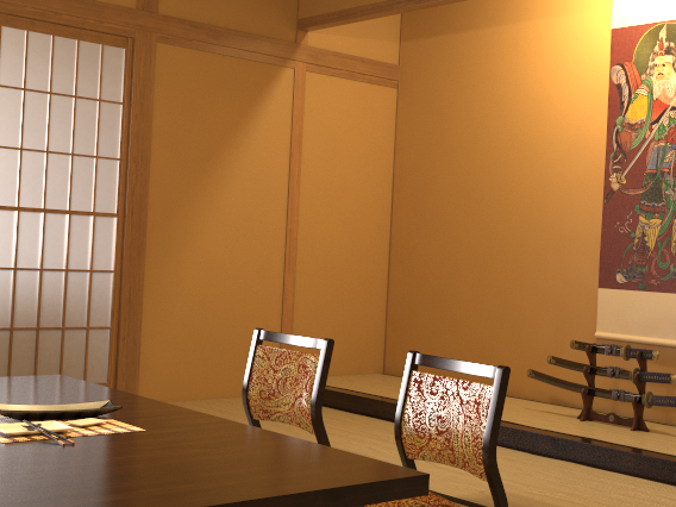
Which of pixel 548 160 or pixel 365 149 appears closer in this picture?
pixel 548 160

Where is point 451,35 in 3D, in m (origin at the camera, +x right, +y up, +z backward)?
(0.70, 1.34, -6.44)

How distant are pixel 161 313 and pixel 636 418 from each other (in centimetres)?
255

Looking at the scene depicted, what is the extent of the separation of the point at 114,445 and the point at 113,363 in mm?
2999

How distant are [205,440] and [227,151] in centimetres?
339

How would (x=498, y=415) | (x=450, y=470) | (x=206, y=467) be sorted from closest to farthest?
(x=206, y=467), (x=498, y=415), (x=450, y=470)

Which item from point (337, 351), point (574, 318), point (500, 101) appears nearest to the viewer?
point (574, 318)

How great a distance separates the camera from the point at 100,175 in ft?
30.1

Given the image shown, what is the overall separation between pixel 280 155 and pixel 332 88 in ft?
1.90

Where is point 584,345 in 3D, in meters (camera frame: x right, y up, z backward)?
(1.23, -0.46, -5.20)

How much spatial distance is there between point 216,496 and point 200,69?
402 cm

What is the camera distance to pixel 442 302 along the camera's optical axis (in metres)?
6.42

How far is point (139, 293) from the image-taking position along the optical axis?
569 cm

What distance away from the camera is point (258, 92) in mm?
6132

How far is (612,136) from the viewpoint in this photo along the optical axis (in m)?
5.47

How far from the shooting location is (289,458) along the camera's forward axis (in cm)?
262

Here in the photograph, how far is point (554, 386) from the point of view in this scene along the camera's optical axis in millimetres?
5729

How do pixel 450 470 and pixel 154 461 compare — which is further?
pixel 450 470

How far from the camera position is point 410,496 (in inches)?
97.0

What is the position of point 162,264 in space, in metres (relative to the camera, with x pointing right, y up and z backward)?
(-0.95, -0.06, -5.77)

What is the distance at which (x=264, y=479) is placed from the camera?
2.38 meters

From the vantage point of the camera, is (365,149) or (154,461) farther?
(365,149)

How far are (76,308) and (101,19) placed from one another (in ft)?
12.3
